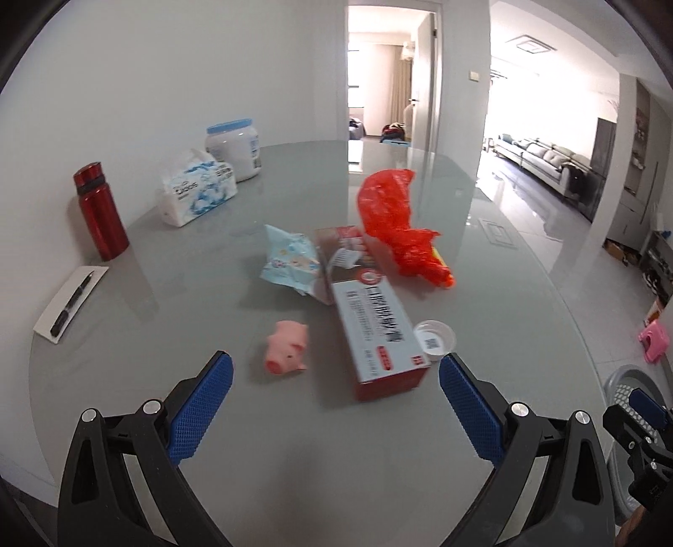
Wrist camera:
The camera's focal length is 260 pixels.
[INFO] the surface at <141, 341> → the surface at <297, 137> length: 1773 mm.
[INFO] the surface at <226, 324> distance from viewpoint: 248 mm.
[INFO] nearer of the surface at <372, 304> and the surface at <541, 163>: The surface at <372, 304>.
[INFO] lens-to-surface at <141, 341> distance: 223 mm.
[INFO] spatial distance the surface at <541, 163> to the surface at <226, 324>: 5471 mm.
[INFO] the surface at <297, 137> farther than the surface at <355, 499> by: 1487 mm.
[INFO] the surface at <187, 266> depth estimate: 326 mm.
